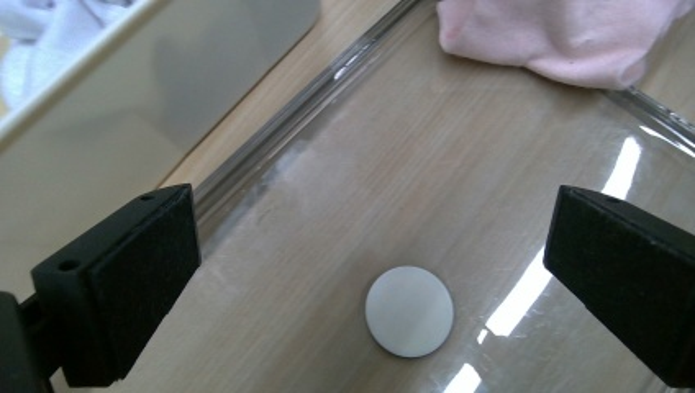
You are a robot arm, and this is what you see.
Prompt: How far off is the point at (45, 210) from whoever took this picture, in millimeters? Reply in plain English.
Response: Roughly 117 millimetres from the viewpoint.

Prompt: How far off is the white disc at pixel (410, 311) from whoever took this picture, in millimeters? Reply in plain English.
Response: Roughly 144 millimetres from the viewpoint.

Prompt: How far off is the point at (202, 18) from whoever took this picture, in millimeters? Reply in plain English.
Response: Roughly 120 millimetres from the viewpoint.

Prompt: How far off is the point at (448, 323) from whoever took this picture, in millimeters? Reply in plain English.
Response: Roughly 142 millimetres from the viewpoint.

Prompt: How far off is the point at (502, 367) from whoever took this picture, in millimeters? Reply in plain English.
Response: Roughly 142 millimetres from the viewpoint.

Prompt: How far off is the point at (153, 357) from whoever took this picture, in millimeters? Reply in plain English.
Response: Roughly 147 millimetres from the viewpoint.

Prompt: What depth does the camera see the point at (166, 210) at, in millimeters? Reply in plain English.
Response: Around 76 millimetres.

Prompt: Calculate the distance from the point at (202, 18) to the white disc at pixel (410, 311). (Unit: millimeters) Reply in plain English.
Response: Roughly 133 millimetres.

